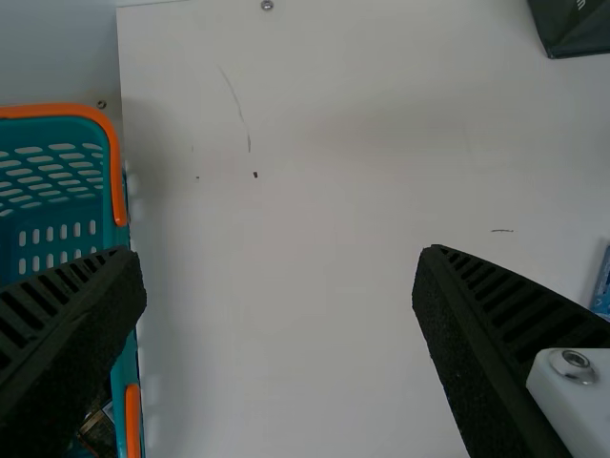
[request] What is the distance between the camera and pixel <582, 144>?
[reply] 39.8 cm
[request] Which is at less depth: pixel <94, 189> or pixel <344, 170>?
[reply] Pixel <344, 170>
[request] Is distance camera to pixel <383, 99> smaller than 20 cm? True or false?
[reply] False
